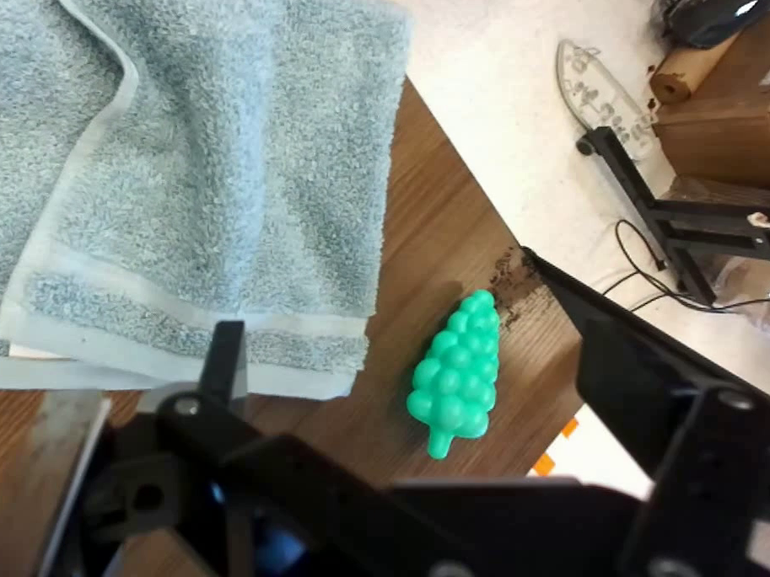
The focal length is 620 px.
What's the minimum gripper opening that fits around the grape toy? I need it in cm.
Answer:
About 3.7 cm
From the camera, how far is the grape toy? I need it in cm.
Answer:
About 28.3 cm
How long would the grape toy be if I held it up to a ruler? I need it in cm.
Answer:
About 8.5 cm
